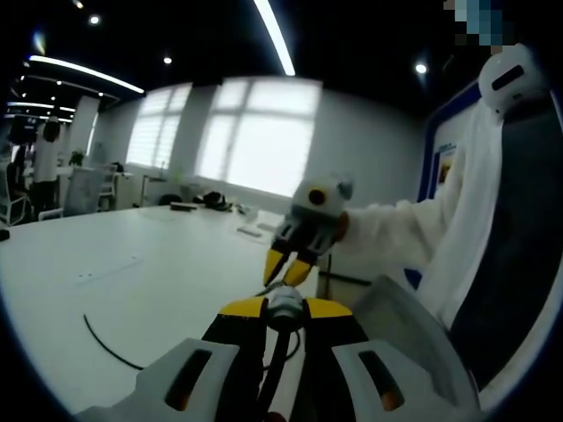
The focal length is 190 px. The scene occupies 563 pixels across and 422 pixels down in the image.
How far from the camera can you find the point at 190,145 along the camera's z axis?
265.4 centimetres

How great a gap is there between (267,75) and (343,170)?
1.83 m

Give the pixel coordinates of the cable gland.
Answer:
(285,300)

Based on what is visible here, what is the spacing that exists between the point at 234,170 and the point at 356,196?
168.0 cm

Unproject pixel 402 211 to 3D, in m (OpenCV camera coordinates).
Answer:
(0.238, 0.001, 0.316)

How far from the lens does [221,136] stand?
8.340 feet

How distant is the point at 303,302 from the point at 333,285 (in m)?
2.48

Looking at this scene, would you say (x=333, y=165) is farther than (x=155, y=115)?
No

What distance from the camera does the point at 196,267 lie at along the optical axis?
59.5 centimetres

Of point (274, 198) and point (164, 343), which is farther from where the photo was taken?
point (274, 198)

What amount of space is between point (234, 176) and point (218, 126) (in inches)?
33.23

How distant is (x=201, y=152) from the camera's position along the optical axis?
2629 mm

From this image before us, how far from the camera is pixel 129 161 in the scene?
298.2 cm

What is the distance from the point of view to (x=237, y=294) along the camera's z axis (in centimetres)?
50.7

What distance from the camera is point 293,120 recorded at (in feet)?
7.62

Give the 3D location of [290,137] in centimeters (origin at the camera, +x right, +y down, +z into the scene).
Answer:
(11.6, -96.3, 235.8)

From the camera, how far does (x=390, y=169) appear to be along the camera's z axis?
2112 millimetres

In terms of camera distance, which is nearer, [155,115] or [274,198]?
[274,198]
